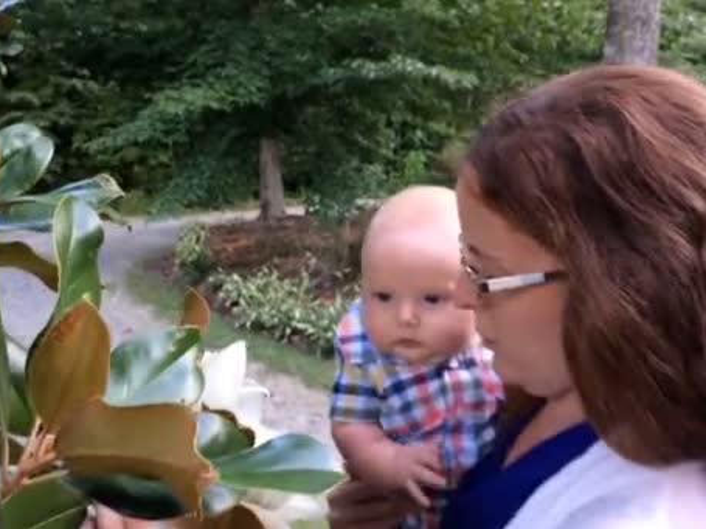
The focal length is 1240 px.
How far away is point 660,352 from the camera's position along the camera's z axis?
1.28 m

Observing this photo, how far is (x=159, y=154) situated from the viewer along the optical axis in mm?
12532

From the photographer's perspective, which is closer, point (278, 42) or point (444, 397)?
point (444, 397)

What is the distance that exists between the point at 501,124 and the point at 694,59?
37.2 ft

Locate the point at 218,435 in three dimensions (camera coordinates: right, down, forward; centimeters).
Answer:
(-11, 15, 105)

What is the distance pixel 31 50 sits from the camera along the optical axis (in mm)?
13206

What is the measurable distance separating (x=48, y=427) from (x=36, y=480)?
0.05 meters

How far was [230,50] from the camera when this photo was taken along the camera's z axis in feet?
34.8

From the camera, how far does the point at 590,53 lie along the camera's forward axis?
429 inches

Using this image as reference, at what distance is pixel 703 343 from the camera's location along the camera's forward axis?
50.4 inches

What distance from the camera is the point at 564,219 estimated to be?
4.28ft

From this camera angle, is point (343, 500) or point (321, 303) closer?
point (343, 500)

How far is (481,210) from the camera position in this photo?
54.2 inches

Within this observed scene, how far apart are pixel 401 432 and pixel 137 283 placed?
9.07 m

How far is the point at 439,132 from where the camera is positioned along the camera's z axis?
1129cm

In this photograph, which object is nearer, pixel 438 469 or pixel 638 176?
pixel 638 176

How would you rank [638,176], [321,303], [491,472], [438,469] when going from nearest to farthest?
[638,176] → [491,472] → [438,469] → [321,303]

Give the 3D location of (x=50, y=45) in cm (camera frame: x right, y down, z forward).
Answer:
(-303, -219, 1227)

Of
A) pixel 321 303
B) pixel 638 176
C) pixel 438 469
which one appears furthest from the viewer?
pixel 321 303

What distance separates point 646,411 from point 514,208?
253 millimetres

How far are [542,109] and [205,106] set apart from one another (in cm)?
904

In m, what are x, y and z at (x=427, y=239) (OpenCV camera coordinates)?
(0.11, -0.04, 1.91)

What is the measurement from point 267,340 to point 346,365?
696 cm
